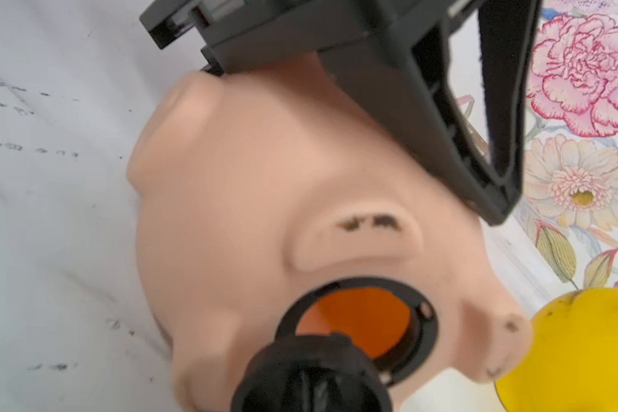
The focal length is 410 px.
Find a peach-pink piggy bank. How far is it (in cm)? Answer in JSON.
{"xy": [299, 232], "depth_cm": 8.5}
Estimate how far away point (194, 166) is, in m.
0.096
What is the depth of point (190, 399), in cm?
10.1
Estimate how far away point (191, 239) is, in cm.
9.5
